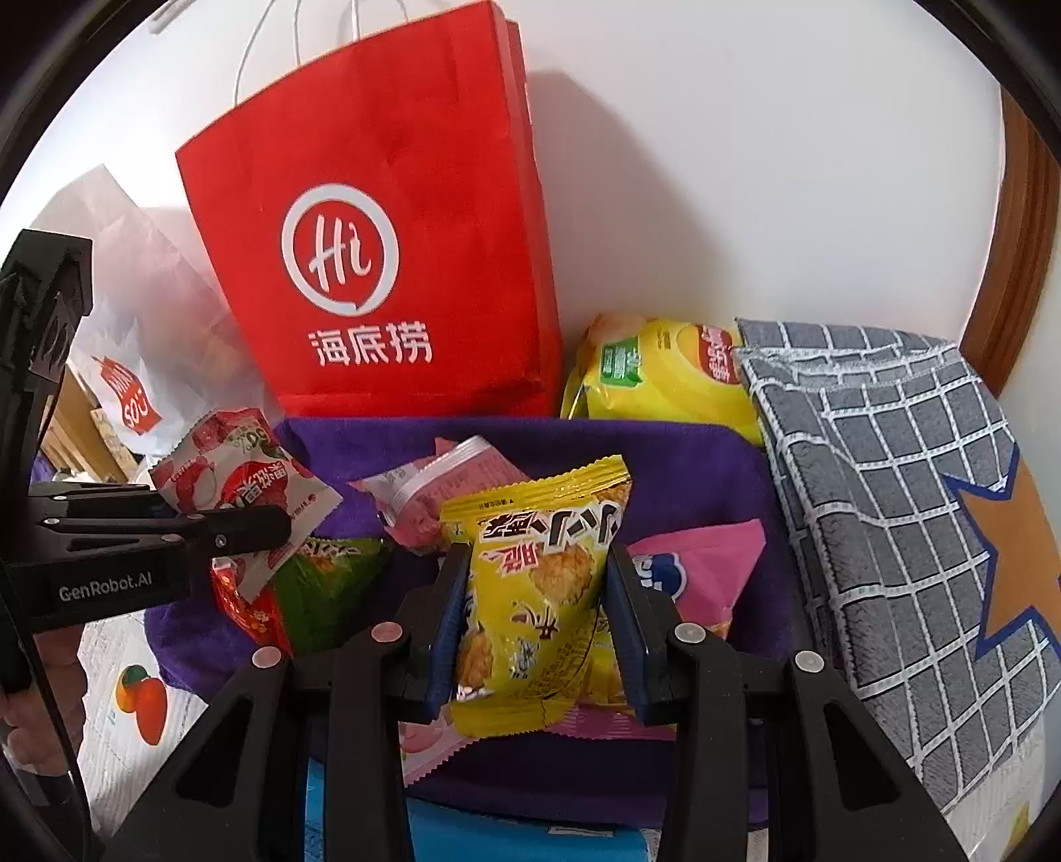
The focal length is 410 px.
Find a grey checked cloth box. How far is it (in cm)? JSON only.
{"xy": [867, 414], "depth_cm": 21.5}
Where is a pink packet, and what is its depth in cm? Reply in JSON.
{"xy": [410, 507], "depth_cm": 18.8}
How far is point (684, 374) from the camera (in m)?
0.255
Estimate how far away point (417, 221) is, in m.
0.172
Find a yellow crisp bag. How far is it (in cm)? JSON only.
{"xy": [539, 540], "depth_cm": 10.9}
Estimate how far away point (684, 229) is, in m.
0.256
